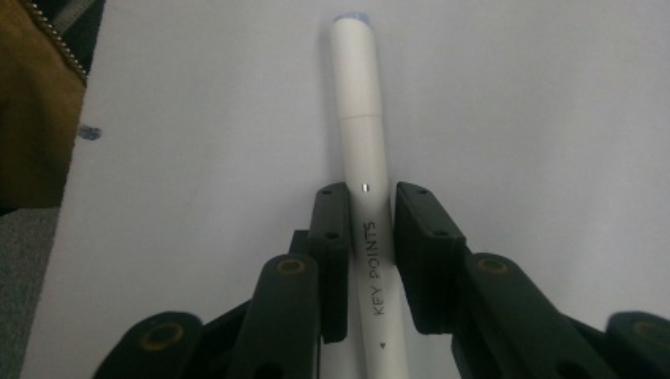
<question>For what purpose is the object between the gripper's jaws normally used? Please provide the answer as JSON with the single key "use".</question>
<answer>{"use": "writing or marking"}</answer>
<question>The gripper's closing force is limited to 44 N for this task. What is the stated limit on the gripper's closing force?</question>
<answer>44 N</answer>
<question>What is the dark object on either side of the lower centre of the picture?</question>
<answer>It is a black robotic gripper with two jaws.</answer>
<question>In this picture, how far from the camera is the spot at (621, 127) (inches)?</question>
<answer>4.5 inches.</answer>
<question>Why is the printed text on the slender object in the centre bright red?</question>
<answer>The printed text is not red; it is dark grey or black.</answer>
